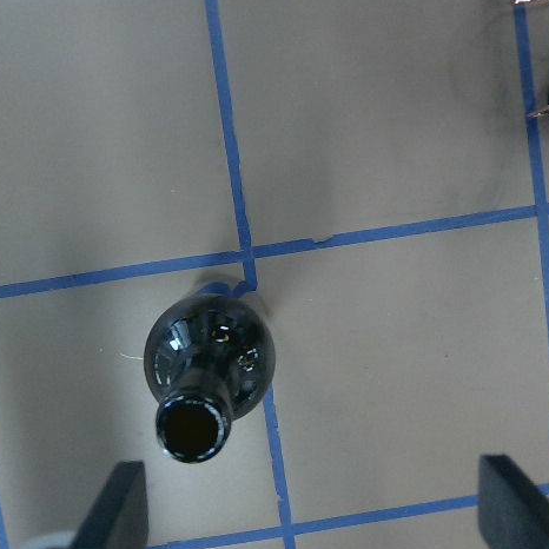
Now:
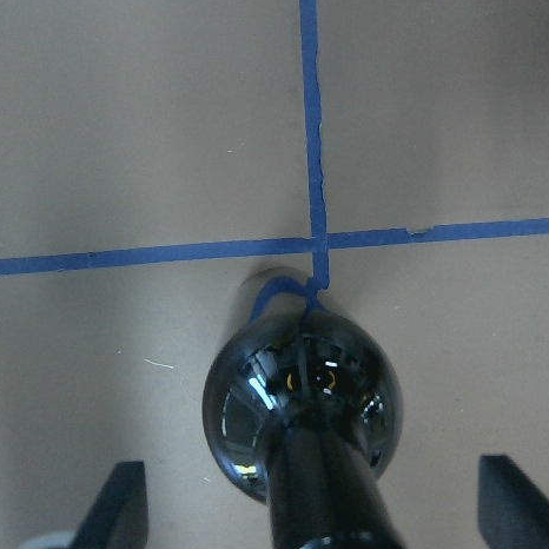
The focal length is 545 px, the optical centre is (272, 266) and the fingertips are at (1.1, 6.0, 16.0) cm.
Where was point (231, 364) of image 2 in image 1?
[158, 332]
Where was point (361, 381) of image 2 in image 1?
[243, 338]
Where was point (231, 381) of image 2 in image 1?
[158, 344]
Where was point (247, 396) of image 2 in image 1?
[168, 351]
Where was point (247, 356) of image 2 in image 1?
[169, 325]
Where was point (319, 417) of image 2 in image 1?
[210, 357]
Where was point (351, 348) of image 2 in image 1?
[241, 319]
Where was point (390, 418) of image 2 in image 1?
[263, 364]
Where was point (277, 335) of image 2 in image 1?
[190, 310]
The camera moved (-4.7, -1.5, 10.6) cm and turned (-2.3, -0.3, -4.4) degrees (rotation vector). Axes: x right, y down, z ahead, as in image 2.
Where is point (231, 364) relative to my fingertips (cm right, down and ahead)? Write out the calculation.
Match in image 1: (158, 332)
Lens distortion: small
With the camera's turn undone = (158, 332) rotated by (2.3, 0.3, 4.4) degrees = (158, 301)
Shift in x = 158 - 231 = -73 px
Pixels from centre = 158 - 272 = -114 px
Depth = (focal length * move right - pixels from centre * move ahead) / shift = (545 * (-4.7) - (-114) * 10.6) / (-73) = (-2561.5 - (-1208.4)) / (-73) = -1353.1 / (-73) = 18.5 cm
Right of the camera = (x - centre x) * depth / focal length = (231 - 272) * 18.5 / 545 = -1.4 cm
Down from the camera = (y - centre y) * depth / focal length = (364 - 266) * 18.5 / 545 = 3.3 cm
Offset = (right, down, depth) - fingertips = (-1.4, 3.3, 18.5) - (1.1, 6.0, 16.0) = (-2.5, -2.7, 2.5) cm
Between the fingers? no
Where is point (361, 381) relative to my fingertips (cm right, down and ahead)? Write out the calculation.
Match in image 1: (243, 338)
Lens distortion: small
With the camera's turn undone = (243, 338) rotated by (2.3, 0.3, 4.4) degrees = (241, 314)
Shift in x = 241 - 361 = -120 px
Pixels from centre = 241 - 272 = -31 px
Depth = (focal length * move right - pixels from centre * move ahead) / shift = (545 * (-4.7) - (-31) * 10.6) / (-120) = (-2561.5 - (-328.6)) / (-120) = -2232.9 / (-120) = 18.6 cm
Right of the camera = (x - centre x) * depth / focal length = (361 - 272) * 18.6 / 545 = 3.0 cm
Down from the camera = (y - centre y) * depth / focal length = (381 - 266) * 18.6 / 545 = 3.9 cm
Offset = (right, down, depth) - fingertips = (3.0, 3.9, 18.6) - (1.1, 6.0, 16.0) = (1.9, -2.1, 2.6) cm
Between the fingers? no
